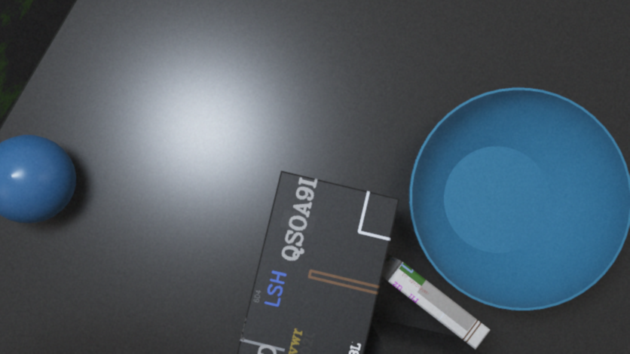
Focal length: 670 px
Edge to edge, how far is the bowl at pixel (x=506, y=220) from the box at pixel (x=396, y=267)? approximately 0.007 m
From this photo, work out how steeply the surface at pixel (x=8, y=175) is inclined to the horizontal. approximately 3°
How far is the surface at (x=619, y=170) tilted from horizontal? approximately 84°
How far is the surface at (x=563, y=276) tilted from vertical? approximately 28°
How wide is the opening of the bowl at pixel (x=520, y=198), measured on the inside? approximately 0.117 m
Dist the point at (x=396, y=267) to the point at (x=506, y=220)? approximately 0.099 m
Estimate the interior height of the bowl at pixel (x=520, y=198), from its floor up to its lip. approximately 0.046 m
